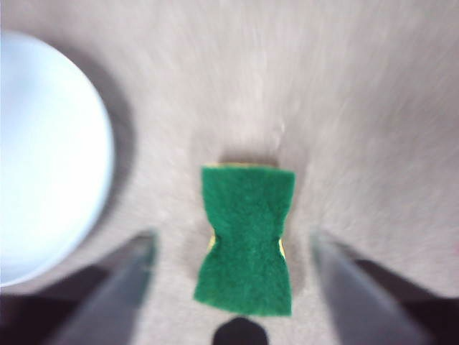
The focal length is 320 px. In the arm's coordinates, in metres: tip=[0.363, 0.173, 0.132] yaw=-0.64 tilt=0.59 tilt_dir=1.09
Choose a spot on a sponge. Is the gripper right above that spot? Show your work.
Sponge: at (247, 238)
Spot straight below the gripper: (246, 236)
Error right in the picture ≈ 0.001 m
Error up in the picture ≈ -0.002 m
Picture right, in the arm's axes = (cos(yaw), sin(yaw)) = (cos(-0.64), sin(-0.64)) = (0.802, -0.597)
Picture up, in the arm's axes = (-sin(yaw), cos(yaw)) = (0.597, 0.802)
Move = error right * picture right + error up * picture up = 0.001 * (0.802, -0.597) + (-0.002) * (0.597, 0.802) = (0.000, -0.002) m
Goal = tip + move = (0.363, 0.173) + (0.000, -0.002) = (0.363, 0.171) m
Length of the move = sqrt(0.000^2 + (-0.002)^2) = 0.002 m
Lined up (within 0.02 m)? 0.002 < 0.02, so yes
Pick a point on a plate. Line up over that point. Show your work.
Plate: at (43, 159)
Spot straight below the gripper: (246, 236)
Error right in the picture ≈ -0.173 m
Error up in the picture ≈ 0.061 m
Picture right, in the arm's axes = (cos(yaw), sin(yaw)) = (cos(-0.64), sin(-0.64)) = (0.802, -0.597)
Picture up, in the arm's axes = (-sin(yaw), cos(yaw)) = (0.597, 0.802)
Move = error right * picture right + error up * picture up = -0.173 * (0.802, -0.597) + 0.061 * (0.597, 0.802) = (-0.102, 0.152) m
Goal = tip + move = (0.363, 0.173) + (-0.102, 0.152) = (0.261, 0.325) m
Length of the move = sqrt((-0.102)^2 + 0.152^2) = 0.183 m
Lined up before the move (within 0.02 m)? 0.183 >= 0.02, so no
